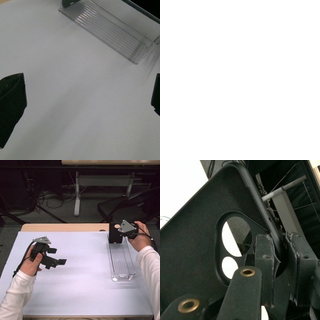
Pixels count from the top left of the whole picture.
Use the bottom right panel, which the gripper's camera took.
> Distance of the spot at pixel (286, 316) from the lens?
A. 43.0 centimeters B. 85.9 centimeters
B.
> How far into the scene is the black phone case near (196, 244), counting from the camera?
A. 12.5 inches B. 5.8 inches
B.
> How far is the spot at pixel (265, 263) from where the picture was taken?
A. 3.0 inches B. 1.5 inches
A.
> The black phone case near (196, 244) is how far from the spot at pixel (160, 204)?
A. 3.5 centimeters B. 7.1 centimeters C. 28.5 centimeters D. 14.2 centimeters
D.
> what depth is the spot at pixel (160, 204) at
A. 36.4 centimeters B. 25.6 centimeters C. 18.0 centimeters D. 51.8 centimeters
B.
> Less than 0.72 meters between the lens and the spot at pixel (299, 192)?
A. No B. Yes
A.
